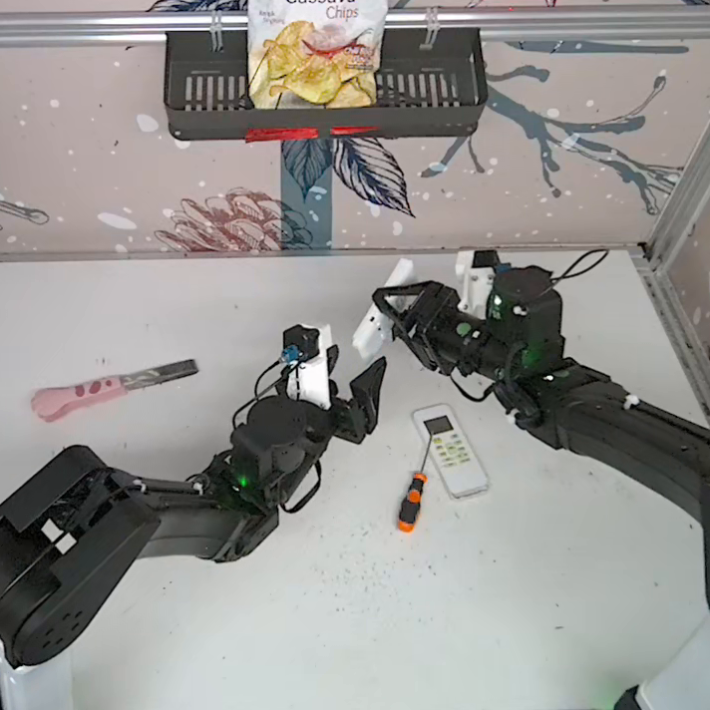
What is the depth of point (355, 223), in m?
1.241
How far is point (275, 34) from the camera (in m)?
0.877
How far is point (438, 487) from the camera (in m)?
0.957
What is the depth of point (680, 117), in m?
1.079
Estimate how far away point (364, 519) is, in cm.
93.1
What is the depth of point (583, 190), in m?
1.197
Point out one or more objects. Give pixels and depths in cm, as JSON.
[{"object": "orange black screwdriver", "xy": [408, 514], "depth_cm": 91.5}, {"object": "pink handled knife", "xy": [64, 399], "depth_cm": 102.3}]
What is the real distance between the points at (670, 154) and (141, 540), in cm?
103.0
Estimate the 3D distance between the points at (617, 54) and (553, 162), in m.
0.187
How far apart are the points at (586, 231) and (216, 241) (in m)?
0.639
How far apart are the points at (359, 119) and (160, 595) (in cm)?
63.3
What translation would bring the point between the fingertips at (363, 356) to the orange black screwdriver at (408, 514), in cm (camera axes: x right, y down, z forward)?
6.3, 20.2, 5.7
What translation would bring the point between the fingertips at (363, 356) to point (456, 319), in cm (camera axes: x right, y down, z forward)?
9.6, -4.4, -5.7
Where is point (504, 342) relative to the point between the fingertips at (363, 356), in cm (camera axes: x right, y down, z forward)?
12.7, -2.1, -12.6
